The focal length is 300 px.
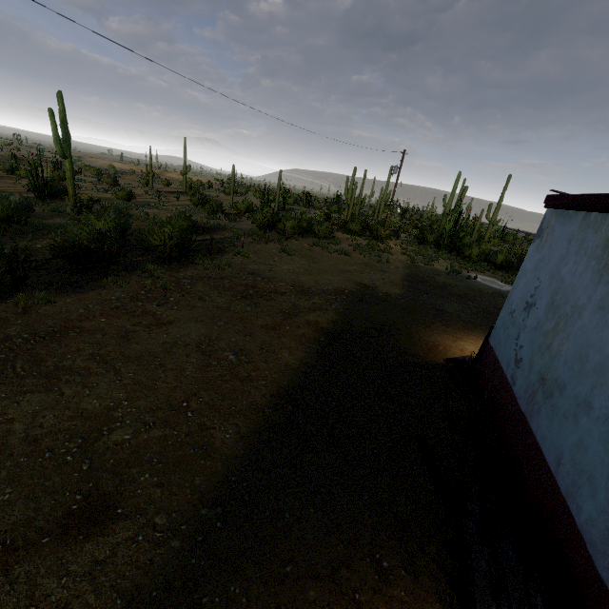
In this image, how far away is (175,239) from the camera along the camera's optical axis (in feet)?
40.4

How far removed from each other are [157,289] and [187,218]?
30.8ft

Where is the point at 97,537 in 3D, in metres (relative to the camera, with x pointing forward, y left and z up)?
(3.17, 2.16, -2.43)

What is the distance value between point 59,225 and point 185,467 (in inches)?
742

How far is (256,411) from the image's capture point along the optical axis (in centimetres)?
527

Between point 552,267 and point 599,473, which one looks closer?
point 599,473

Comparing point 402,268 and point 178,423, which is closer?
point 178,423

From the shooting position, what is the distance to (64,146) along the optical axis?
22312 millimetres

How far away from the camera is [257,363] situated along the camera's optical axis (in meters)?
6.53

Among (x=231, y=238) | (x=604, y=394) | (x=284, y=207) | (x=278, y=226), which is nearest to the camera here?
(x=604, y=394)

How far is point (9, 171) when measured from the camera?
144 ft

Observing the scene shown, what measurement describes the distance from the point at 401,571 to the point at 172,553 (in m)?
2.46

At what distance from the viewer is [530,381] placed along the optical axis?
16.7ft

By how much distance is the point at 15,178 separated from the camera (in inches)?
1585

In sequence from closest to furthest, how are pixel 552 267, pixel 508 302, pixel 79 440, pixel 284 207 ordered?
1. pixel 79 440
2. pixel 552 267
3. pixel 508 302
4. pixel 284 207

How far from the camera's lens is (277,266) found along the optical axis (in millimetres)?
14719

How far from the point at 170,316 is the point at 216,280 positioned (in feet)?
12.6

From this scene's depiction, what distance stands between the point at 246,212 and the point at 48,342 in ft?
97.8

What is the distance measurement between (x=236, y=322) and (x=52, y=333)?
3979mm

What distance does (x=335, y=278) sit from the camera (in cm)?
1421

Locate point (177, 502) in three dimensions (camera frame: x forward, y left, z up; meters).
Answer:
(3.62, 1.51, -2.36)

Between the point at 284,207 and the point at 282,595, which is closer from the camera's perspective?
the point at 282,595

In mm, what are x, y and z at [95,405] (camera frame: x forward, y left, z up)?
(4777, 3277, -1590)
